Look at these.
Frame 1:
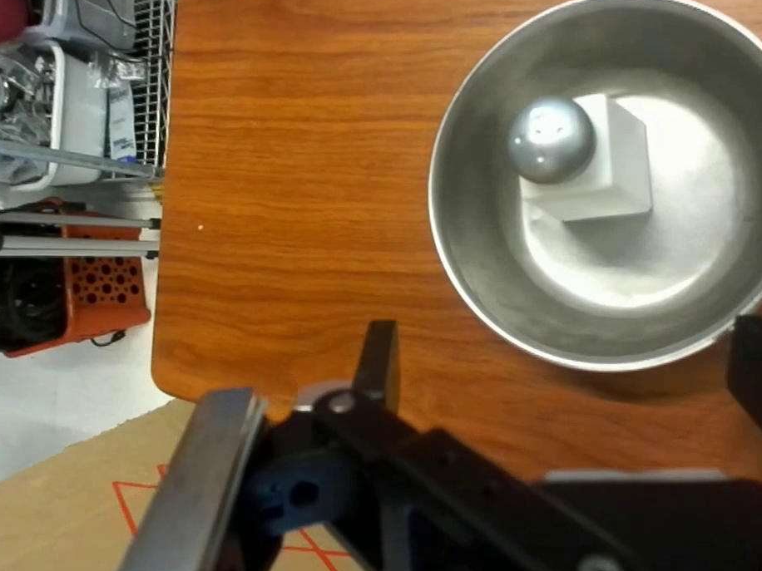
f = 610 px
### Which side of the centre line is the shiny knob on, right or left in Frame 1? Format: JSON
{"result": "right"}

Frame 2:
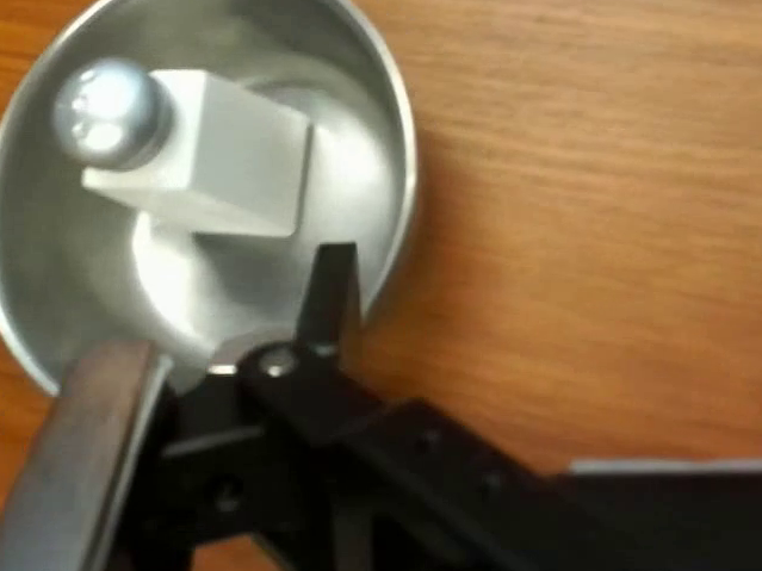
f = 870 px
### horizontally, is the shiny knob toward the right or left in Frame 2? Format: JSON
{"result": "left"}

